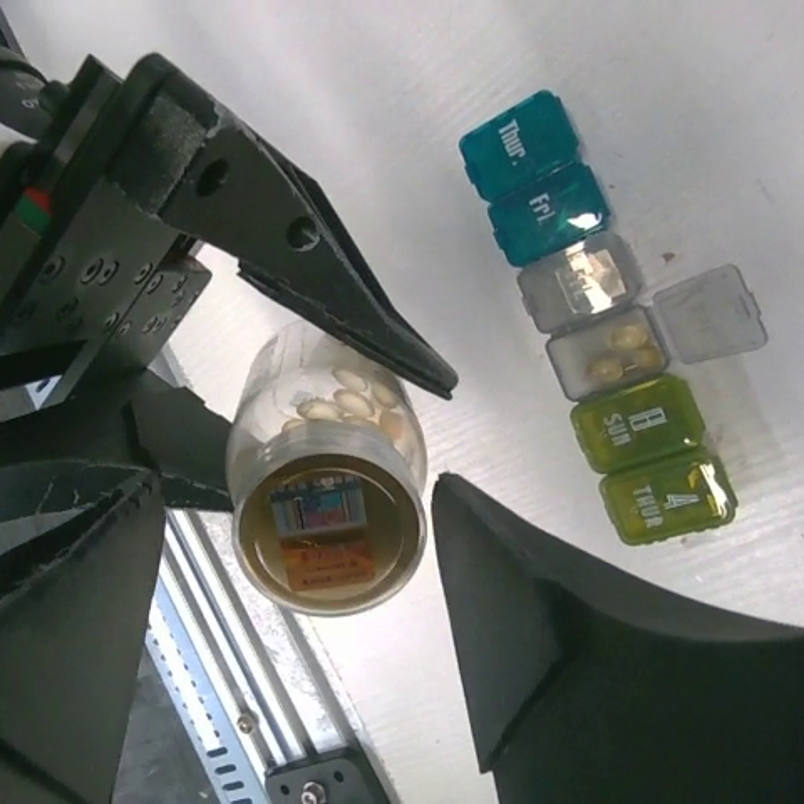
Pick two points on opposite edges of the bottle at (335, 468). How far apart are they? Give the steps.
Real size ≈ 4.5 cm
Opposite edges: (226, 468), (426, 468)
Size in pixels = 426 − 226 = 200 px
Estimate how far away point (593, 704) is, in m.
0.068
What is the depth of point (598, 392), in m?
0.249
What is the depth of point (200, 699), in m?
0.399
